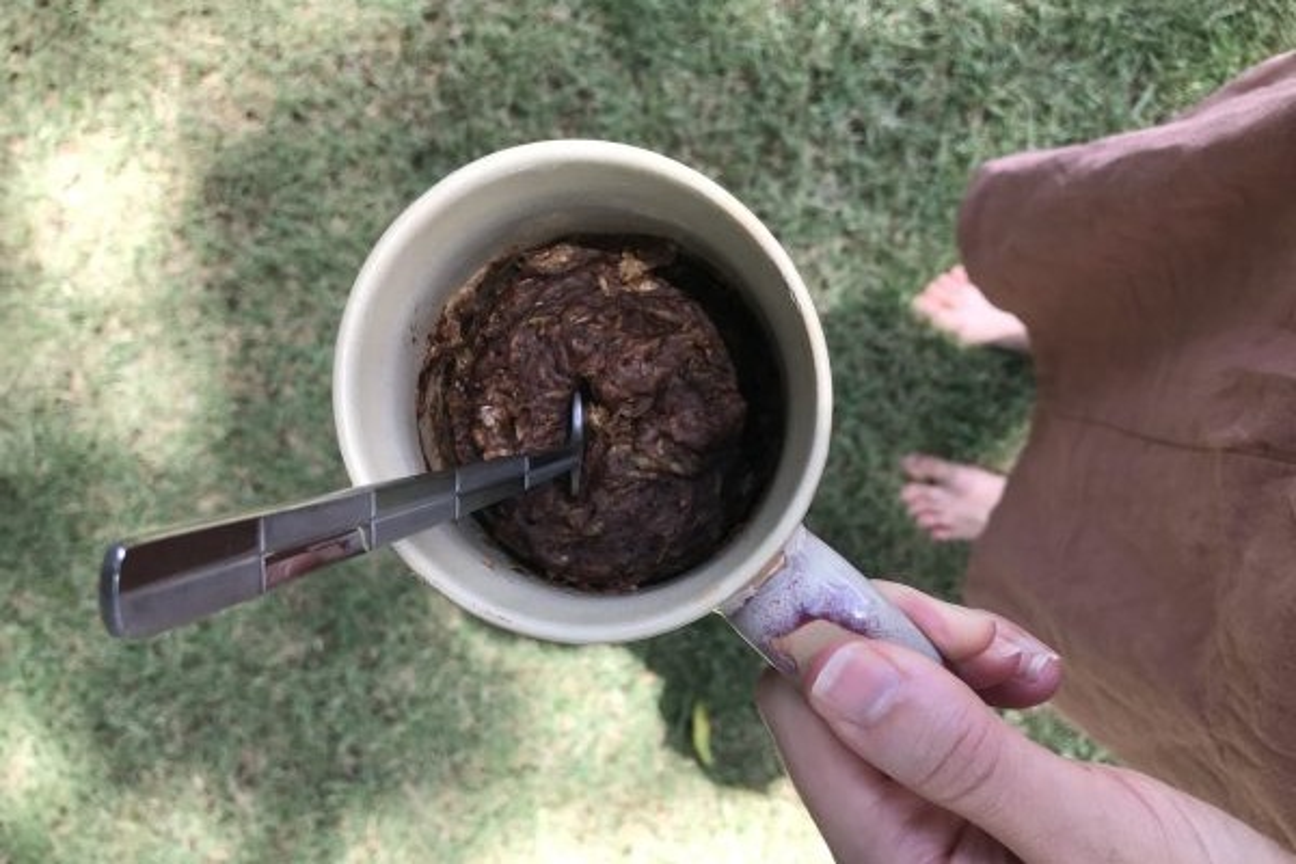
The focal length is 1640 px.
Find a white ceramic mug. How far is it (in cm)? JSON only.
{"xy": [554, 210], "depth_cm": 29.7}
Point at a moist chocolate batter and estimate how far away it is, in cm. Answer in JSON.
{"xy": [631, 405], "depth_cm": 32.0}
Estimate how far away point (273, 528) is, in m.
0.23
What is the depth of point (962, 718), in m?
0.27
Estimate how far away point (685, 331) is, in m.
0.32
